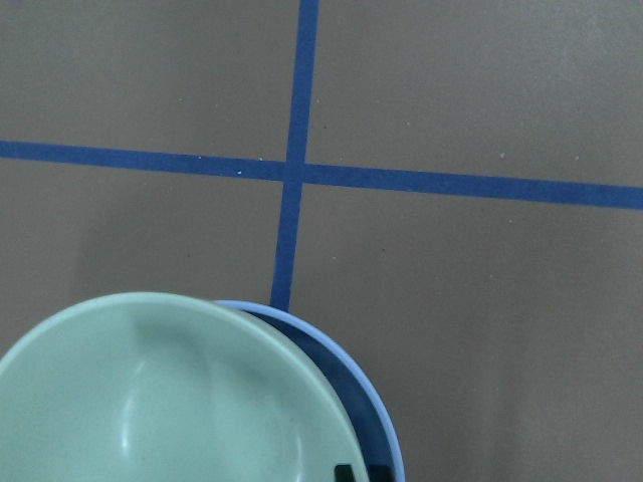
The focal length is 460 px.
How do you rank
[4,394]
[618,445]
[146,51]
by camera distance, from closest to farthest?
[4,394] → [618,445] → [146,51]

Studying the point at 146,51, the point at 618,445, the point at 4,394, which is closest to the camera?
the point at 4,394

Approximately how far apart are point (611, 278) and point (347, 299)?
0.120m

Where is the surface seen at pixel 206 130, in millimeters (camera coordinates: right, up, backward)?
(-61, 58, -245)

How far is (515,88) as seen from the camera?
21.8cm

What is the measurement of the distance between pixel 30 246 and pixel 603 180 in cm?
29.9

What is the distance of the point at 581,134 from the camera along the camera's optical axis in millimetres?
212

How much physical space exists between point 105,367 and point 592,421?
0.694ft

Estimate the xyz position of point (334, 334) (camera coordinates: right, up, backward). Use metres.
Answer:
(0.006, -0.047, -0.229)

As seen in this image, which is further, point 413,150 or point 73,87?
point 73,87

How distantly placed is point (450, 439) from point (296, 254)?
114 millimetres

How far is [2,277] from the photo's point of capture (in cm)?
26.4

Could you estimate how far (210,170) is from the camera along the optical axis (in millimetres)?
244

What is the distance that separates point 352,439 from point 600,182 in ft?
0.516

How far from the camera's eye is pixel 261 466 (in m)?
0.193

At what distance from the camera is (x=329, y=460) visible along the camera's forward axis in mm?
177

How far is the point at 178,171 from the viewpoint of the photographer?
0.247 meters

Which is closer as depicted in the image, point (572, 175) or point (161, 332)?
point (161, 332)

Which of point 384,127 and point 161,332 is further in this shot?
point 384,127

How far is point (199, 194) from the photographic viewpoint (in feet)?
0.803

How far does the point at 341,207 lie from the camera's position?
0.757 ft

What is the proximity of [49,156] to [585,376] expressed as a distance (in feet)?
0.979

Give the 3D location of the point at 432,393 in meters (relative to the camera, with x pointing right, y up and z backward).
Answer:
(0.052, -0.073, -0.219)
